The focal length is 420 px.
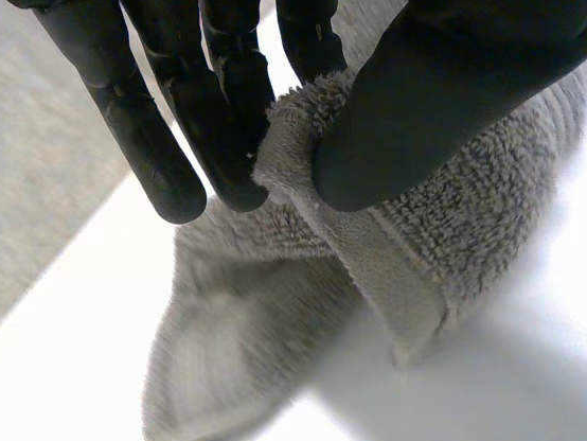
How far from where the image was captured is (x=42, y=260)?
62.3cm

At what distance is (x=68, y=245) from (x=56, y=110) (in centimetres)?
20.2

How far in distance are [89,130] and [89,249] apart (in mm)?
201

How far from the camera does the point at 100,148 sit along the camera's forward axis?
640 millimetres

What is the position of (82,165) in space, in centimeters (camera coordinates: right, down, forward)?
(-32.3, -8.4, 63.0)

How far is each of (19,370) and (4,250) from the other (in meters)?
0.240

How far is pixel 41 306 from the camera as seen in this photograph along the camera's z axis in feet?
1.674

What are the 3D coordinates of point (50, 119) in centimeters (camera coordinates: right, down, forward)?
(-35.3, -14.7, 59.6)

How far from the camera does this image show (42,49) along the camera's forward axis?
0.576 metres

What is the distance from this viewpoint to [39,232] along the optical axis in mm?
614

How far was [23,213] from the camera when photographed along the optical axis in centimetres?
59.9

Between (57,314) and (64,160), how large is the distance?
10.30 inches

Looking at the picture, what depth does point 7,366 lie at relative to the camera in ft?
1.495

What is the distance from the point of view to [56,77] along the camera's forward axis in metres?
0.591

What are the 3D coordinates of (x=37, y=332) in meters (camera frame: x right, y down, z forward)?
(-0.287, 0.126, 0.463)

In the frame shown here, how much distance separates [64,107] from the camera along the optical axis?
0.603m
